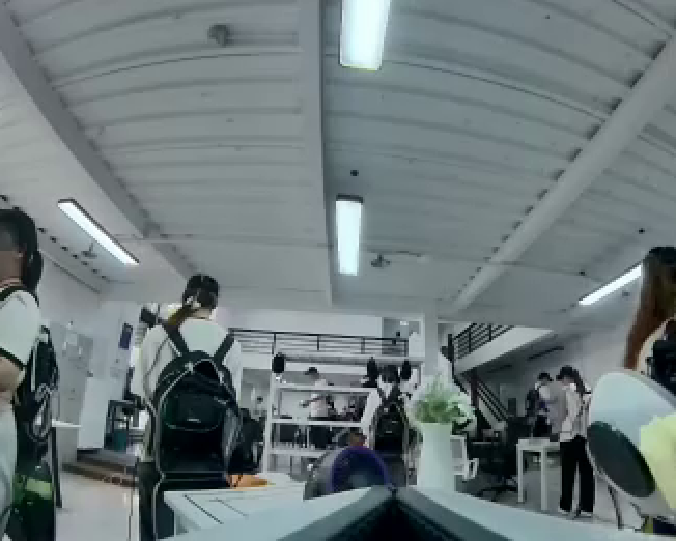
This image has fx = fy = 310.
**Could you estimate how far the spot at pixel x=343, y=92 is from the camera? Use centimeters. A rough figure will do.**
194 centimeters

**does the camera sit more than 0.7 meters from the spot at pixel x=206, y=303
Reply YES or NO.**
YES

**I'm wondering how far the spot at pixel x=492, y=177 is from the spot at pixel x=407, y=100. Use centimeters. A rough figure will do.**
97 centimeters

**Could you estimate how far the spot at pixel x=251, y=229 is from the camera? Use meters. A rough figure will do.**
3.38 meters

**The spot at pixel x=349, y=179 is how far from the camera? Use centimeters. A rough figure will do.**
264 centimeters

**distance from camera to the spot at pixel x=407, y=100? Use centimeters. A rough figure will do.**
192 centimeters

